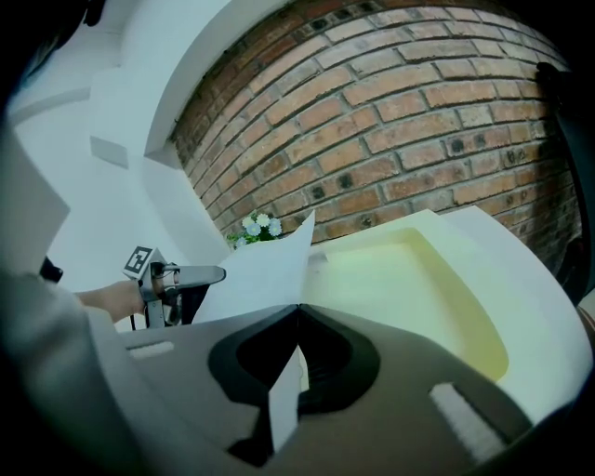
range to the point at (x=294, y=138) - 12 inches
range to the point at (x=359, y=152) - 11 inches
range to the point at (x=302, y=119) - 11 inches
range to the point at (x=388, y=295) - 7 inches
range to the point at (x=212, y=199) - 21 inches
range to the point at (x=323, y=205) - 15 inches
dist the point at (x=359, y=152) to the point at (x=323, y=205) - 6 inches
